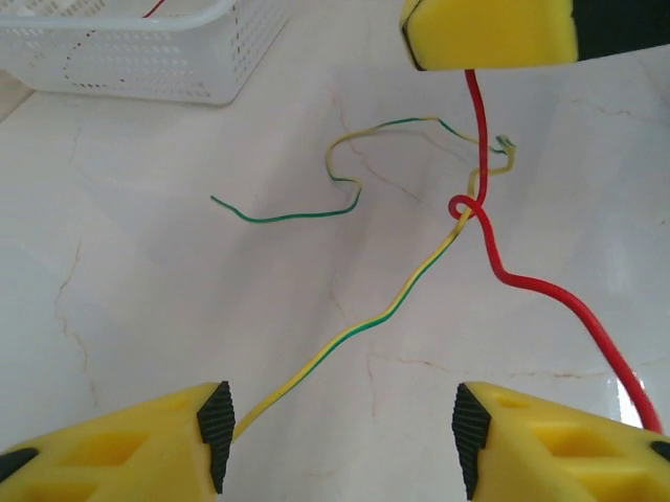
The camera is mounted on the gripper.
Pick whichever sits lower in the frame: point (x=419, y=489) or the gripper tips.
point (x=419, y=489)
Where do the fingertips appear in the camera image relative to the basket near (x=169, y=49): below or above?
below
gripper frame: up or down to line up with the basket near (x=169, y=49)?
up
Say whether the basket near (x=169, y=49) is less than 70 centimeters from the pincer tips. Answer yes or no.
yes
